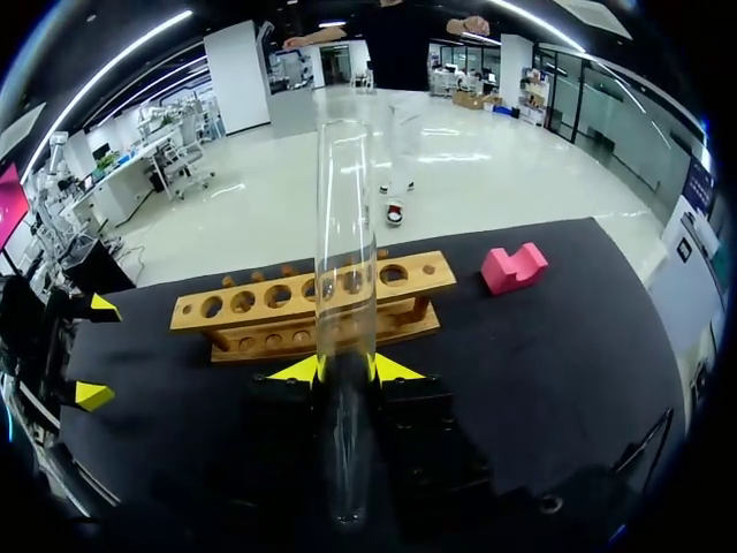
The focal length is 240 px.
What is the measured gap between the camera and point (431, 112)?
12.308 feet

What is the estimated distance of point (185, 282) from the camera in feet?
0.99

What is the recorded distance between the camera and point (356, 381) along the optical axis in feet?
0.28

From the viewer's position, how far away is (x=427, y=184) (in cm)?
200.4

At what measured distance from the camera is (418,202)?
183.6 centimetres

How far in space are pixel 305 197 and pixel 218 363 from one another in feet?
6.22

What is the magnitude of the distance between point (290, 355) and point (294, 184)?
2148 mm

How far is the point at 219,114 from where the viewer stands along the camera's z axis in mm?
3512

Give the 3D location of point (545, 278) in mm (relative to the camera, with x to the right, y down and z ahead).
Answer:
(269, 14, 265)

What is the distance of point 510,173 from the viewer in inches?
85.67

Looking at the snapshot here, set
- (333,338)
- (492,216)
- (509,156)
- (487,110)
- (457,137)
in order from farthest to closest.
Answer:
1. (487,110)
2. (457,137)
3. (509,156)
4. (492,216)
5. (333,338)

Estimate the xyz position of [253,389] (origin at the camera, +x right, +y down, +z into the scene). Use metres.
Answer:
(-0.035, 0.043, 0.073)

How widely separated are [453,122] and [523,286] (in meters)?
4.22

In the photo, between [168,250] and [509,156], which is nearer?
[168,250]

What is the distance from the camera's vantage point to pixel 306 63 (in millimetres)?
4014

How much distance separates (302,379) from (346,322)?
2.8cm

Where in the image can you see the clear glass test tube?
(347, 230)

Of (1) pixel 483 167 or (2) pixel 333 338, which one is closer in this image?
(2) pixel 333 338
